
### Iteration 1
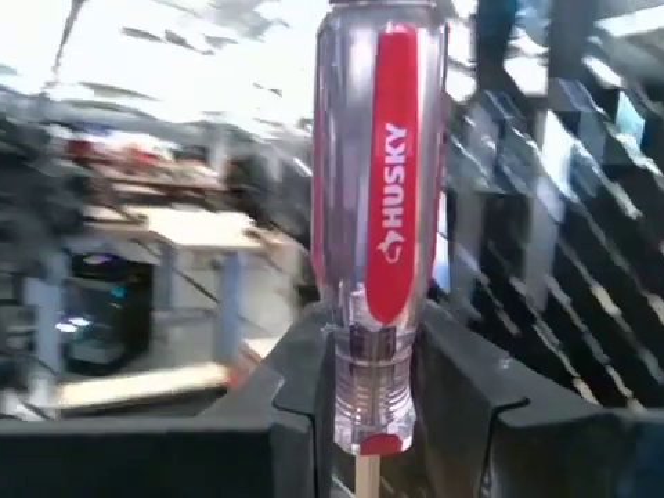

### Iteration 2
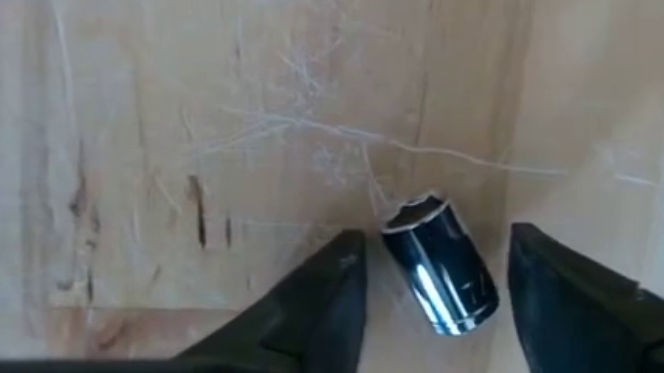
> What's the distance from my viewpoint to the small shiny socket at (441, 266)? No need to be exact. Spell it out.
Ten centimetres.
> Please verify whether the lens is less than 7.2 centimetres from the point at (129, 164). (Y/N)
N.
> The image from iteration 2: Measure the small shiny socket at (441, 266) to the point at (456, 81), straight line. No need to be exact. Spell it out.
Four centimetres.
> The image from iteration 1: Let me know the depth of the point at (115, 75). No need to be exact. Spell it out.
Four hundred thirty-six centimetres.
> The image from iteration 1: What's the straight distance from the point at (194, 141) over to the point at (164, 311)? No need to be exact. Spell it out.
Two hundred twenty-three centimetres.
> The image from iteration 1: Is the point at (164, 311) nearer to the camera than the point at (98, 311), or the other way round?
The point at (98, 311).
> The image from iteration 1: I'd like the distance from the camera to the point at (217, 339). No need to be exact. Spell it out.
Two hundred thirty-seven centimetres.
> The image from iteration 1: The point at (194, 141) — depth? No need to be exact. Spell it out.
Four hundred seventy-eight centimetres.
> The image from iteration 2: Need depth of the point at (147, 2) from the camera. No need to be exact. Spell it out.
Ten centimetres.
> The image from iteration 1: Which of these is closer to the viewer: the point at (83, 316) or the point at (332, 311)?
The point at (332, 311).
